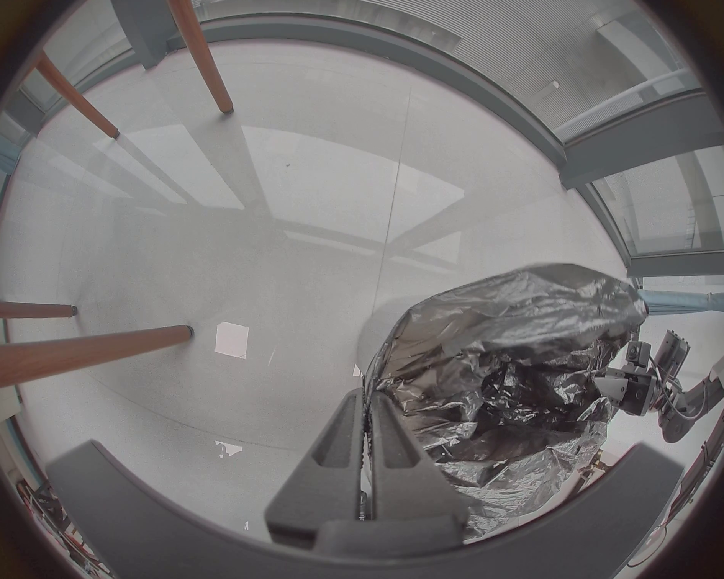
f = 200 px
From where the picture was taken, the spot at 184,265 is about 24.3 cm away.
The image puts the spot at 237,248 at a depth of 26.3 cm.
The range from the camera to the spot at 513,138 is 40.3 cm.
